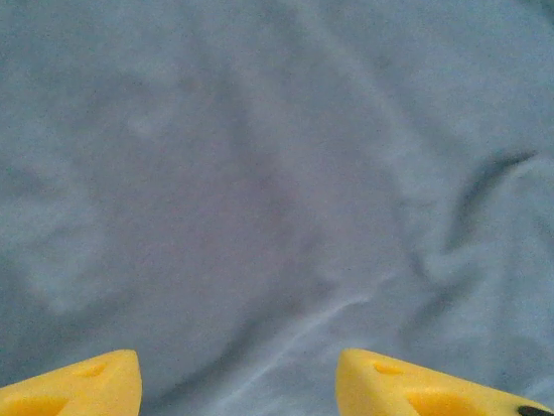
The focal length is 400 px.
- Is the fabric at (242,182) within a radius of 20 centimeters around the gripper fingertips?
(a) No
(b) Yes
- (b) Yes
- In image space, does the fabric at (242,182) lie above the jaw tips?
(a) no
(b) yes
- (b) yes
